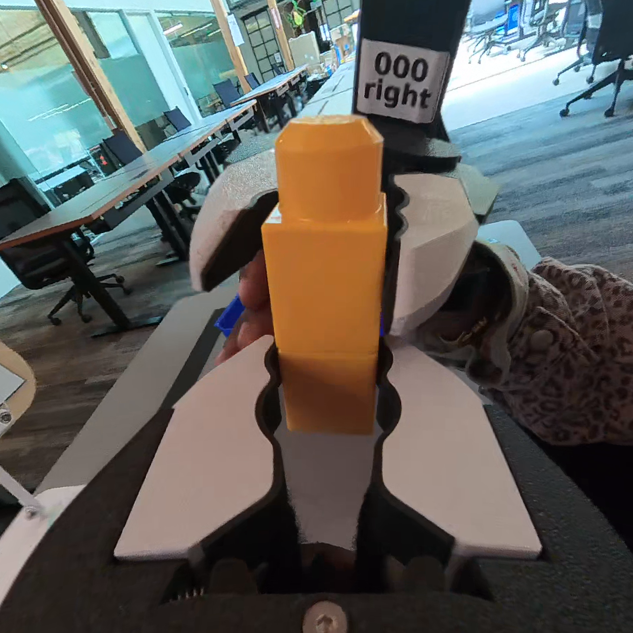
1. Give me the range from the camera to pixel (x=272, y=104). In inches, please. Tell me briefly.
Close to 213.7 inches.
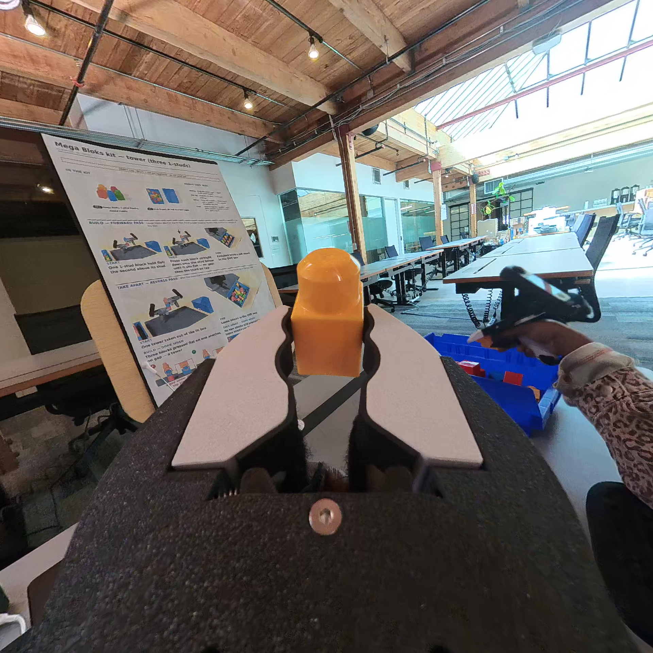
2. Give me the range from the camera to pixel (x=191, y=48). In inches, please. Tell me briefly.
Close to 105.4 inches.
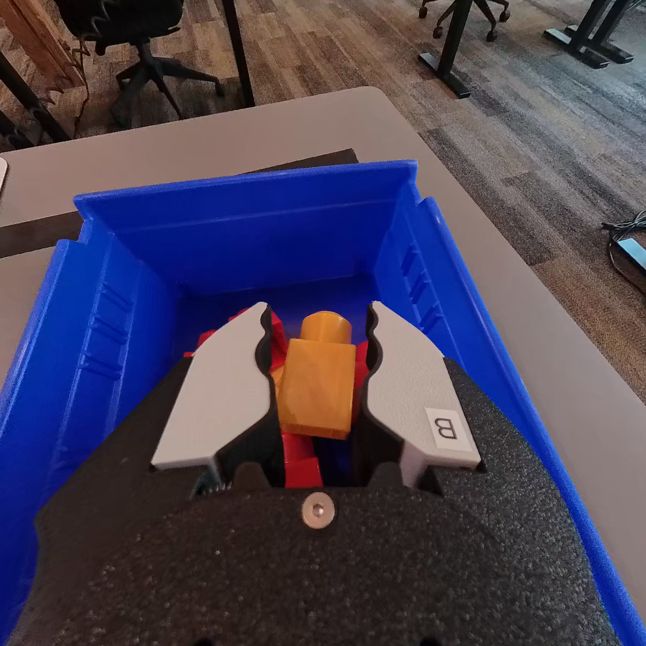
3. Give me the range from the camera to pixel (x=44, y=377). In inches, please. Tell me briefly.
Close to 4.8 inches.
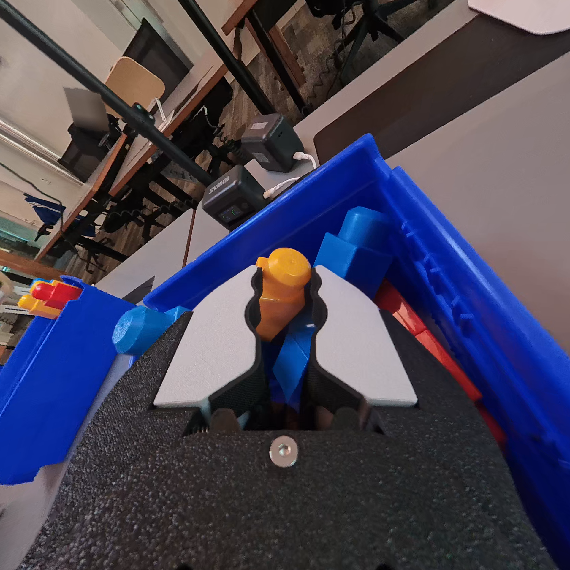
4. Give me the range from the camera to pixel (x=64, y=231). In inches, please. Tell me briefly.
Close to 79.4 inches.
